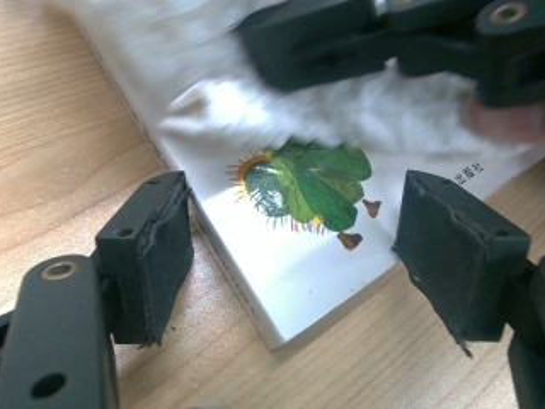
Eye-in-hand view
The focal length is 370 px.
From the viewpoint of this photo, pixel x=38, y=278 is 63 millimeters away.
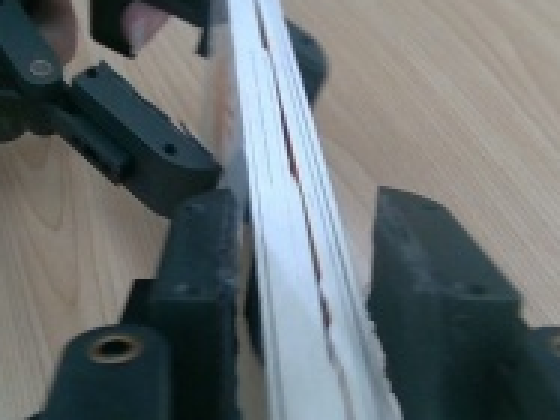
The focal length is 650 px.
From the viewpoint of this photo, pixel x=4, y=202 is 277 millimeters away.
